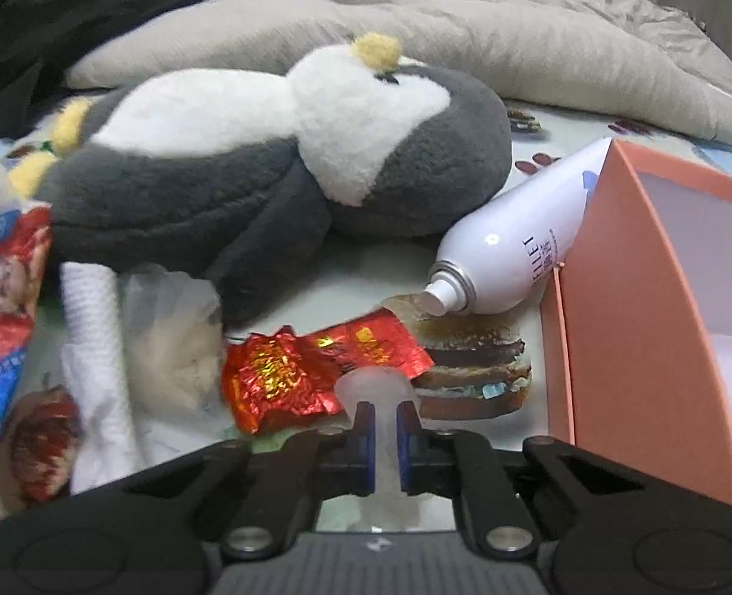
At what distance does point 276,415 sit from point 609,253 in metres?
0.169

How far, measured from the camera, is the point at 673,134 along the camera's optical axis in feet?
1.480

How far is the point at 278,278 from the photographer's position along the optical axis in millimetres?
244

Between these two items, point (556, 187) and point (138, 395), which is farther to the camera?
point (556, 187)

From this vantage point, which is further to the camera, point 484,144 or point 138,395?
point 484,144

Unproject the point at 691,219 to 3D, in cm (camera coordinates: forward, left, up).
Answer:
(18.7, -17.4, 4.3)

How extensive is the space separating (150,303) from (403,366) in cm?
13.2

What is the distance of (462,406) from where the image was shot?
0.711 ft

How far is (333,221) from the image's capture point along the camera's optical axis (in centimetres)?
25.1

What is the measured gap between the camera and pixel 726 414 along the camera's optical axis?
80 mm

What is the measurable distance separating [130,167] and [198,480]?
17.7 cm

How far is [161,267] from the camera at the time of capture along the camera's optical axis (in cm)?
20.6

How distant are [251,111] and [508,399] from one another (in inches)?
8.18

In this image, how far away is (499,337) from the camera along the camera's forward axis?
249 mm

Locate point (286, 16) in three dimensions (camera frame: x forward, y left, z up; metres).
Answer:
(0.445, 0.097, 0.334)

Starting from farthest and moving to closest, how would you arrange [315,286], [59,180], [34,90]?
[34,90]
[315,286]
[59,180]

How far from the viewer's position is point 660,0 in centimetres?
119.9

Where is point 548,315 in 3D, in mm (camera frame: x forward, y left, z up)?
(239, -105, -10)

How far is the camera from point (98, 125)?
24.4 centimetres

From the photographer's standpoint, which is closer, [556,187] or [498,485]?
[498,485]

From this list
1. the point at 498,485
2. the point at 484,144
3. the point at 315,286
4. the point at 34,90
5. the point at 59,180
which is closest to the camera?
the point at 498,485

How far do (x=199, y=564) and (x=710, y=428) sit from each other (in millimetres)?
116

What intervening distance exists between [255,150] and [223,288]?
2.97 inches
